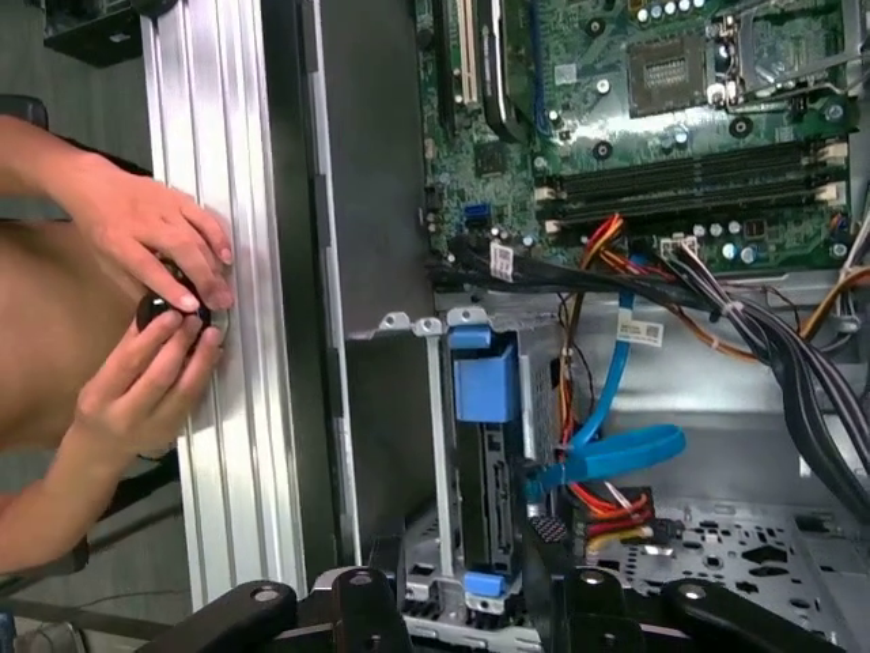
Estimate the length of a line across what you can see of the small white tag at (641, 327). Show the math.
Real size ~ 2.3 cm
Endpoints: (618, 324), (662, 330)
Apparent size = sqrt((662 - 618)**2 + (330 - 324)**2) = 44 px
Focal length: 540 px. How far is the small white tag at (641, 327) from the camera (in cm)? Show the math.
Depth = focal length * real size / apparent size = 540 * 2.3 / 44 = 28.2 cm
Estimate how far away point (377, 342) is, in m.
0.311
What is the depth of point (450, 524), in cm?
23.9
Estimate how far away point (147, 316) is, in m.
0.438
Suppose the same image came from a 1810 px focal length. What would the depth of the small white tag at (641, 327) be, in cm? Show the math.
Depth = focal length * real size / apparent size = 1810 * 2.3 / 44 = 94.6 cm
